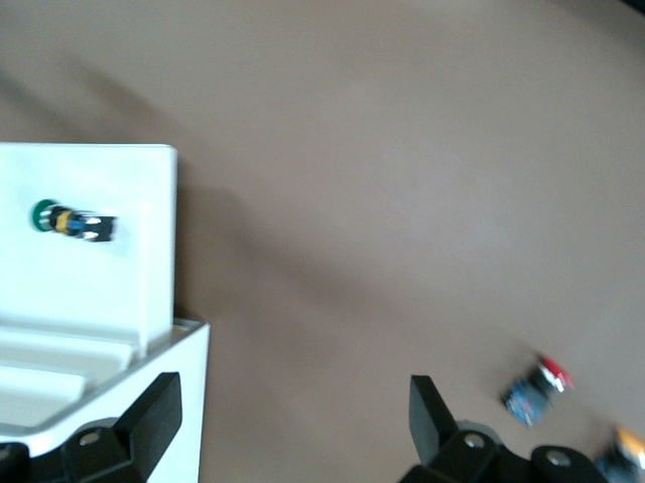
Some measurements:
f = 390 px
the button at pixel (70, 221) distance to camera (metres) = 0.42
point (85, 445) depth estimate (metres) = 0.10
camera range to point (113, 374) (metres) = 0.36
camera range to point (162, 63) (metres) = 0.51
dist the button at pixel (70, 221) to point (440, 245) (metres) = 0.43
